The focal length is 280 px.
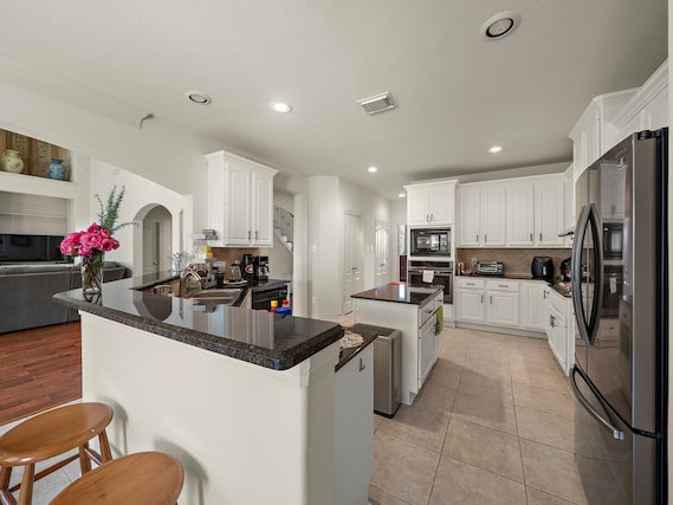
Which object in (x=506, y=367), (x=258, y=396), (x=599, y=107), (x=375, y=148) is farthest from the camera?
(x=375, y=148)

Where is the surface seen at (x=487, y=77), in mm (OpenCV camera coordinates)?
(1197, -1389, 2220)

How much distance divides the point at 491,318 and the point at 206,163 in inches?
187

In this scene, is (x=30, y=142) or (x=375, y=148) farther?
(x=30, y=142)

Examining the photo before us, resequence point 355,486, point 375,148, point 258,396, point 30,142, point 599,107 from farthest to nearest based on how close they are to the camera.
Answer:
1. point 30,142
2. point 375,148
3. point 599,107
4. point 355,486
5. point 258,396

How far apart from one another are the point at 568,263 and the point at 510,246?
76 cm

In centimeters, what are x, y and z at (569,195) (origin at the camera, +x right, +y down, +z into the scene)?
(322, -79, 389)

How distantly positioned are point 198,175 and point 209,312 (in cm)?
289

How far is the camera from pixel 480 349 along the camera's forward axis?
12.2ft

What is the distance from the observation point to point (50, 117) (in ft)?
7.57

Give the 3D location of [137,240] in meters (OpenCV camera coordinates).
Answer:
(-4.43, -0.27, 6.11)

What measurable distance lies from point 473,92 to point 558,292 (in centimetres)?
235

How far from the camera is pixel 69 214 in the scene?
708 centimetres

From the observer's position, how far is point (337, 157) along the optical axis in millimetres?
4196

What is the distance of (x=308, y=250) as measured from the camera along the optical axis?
5289mm

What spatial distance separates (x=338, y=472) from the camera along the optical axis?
1.15 m

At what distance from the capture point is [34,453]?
0.94 meters

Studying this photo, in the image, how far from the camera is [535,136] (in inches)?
134

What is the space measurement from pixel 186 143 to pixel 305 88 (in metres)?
1.79

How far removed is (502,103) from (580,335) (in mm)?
2182

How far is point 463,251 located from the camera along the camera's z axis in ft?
17.1

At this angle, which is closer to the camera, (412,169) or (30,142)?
(412,169)

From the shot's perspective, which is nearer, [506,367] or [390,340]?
[390,340]
